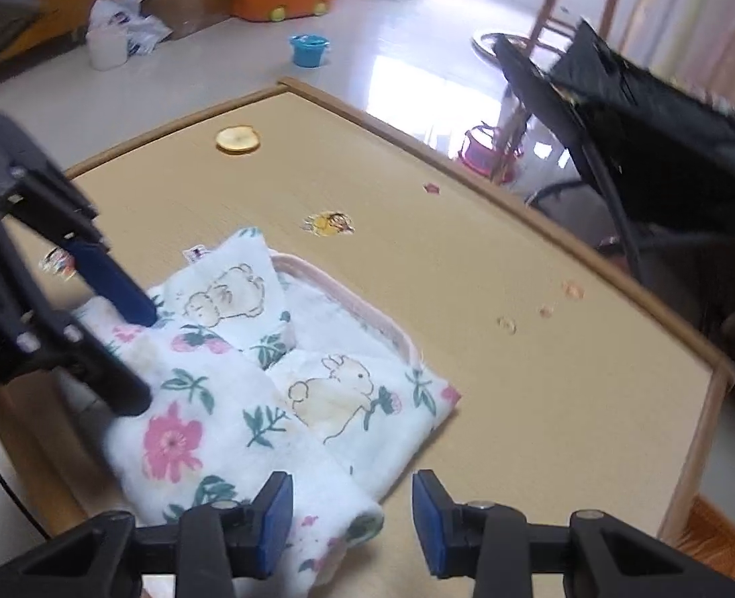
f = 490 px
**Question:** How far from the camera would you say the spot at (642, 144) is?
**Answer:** around 25.7 in

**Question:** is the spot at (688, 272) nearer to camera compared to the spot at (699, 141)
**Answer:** no

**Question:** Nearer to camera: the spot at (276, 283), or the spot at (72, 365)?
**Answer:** the spot at (72, 365)

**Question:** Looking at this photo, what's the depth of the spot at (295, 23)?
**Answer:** around 80.2 in

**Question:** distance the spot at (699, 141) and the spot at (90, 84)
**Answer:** around 72.3 in

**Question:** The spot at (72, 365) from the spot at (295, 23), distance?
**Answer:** around 90.4 in

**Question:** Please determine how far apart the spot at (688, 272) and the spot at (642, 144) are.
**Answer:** around 28.0 in

